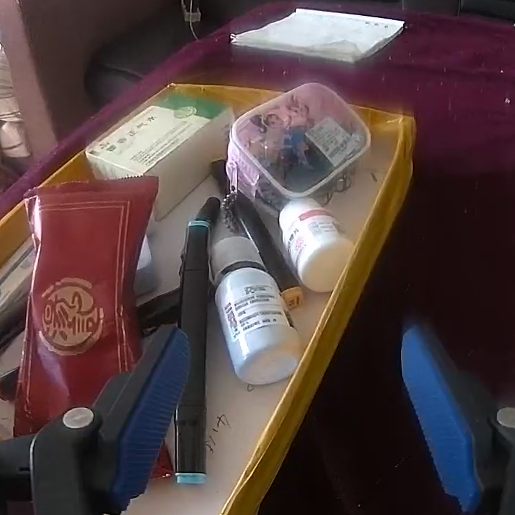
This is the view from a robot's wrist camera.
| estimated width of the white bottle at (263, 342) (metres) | 0.032 |
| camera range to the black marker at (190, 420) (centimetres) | 17.8 |
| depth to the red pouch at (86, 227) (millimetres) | 212 |
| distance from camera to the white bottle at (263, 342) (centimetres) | 18.8 |
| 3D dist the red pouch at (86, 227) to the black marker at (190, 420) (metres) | 0.115 |
